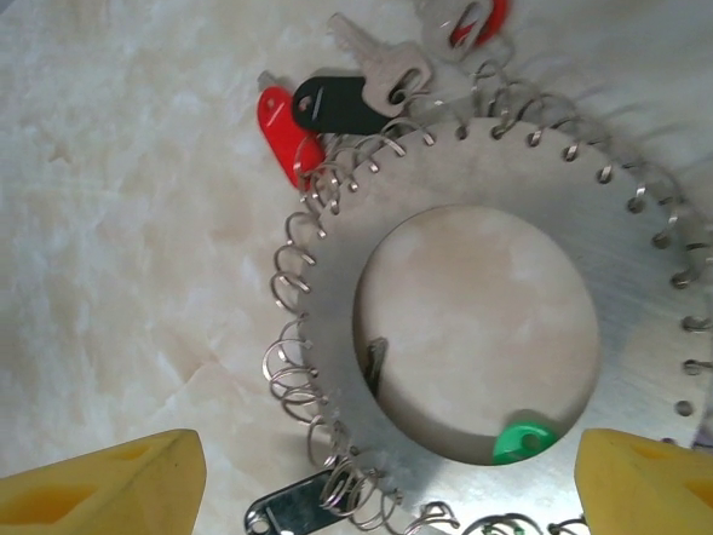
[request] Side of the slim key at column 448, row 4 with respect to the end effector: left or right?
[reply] right
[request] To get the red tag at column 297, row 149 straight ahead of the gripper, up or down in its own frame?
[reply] up
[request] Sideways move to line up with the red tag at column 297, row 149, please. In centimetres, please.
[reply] 3.7 left
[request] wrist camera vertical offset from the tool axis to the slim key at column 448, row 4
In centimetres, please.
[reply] 8.5 up
